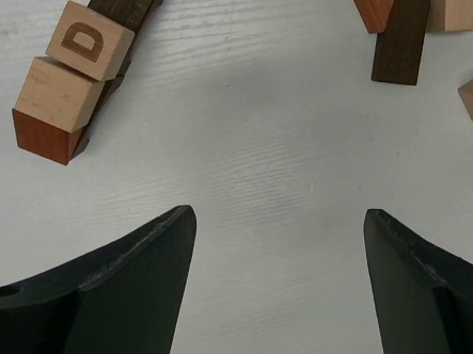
Operator: Of the dark brown block near (403, 36) or the tower, which one would someone be wrong to call the one on the left in this photo?
Robot: the dark brown block
Operator: Suppose the picture is spun 180°: on which side of the dark brown block near (403, 36) does the tower land, left or right?
Robot: right
